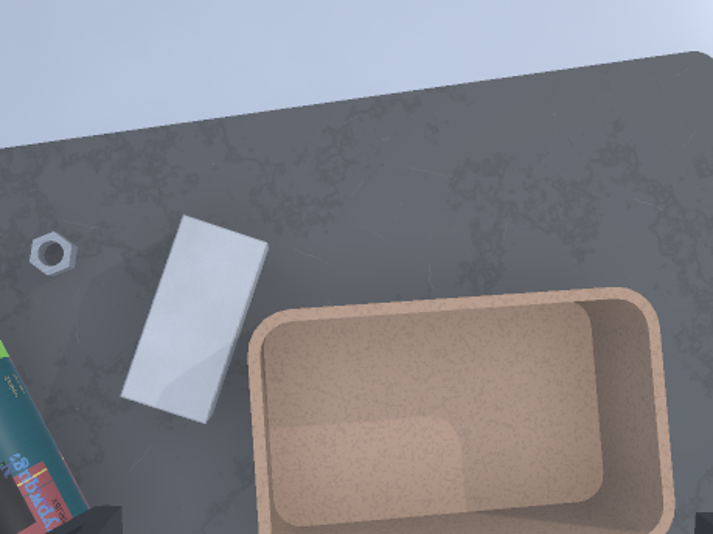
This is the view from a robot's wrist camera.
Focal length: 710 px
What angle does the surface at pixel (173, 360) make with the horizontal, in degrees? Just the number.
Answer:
0
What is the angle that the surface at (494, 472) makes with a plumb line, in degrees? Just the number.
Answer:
90
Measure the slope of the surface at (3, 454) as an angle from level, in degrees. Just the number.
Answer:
39
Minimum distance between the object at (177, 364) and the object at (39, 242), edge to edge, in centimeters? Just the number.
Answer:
4.9
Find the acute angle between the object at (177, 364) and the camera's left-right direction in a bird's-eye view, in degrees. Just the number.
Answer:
72
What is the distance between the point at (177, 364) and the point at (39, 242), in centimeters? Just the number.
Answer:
9.6
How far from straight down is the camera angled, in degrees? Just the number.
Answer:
7
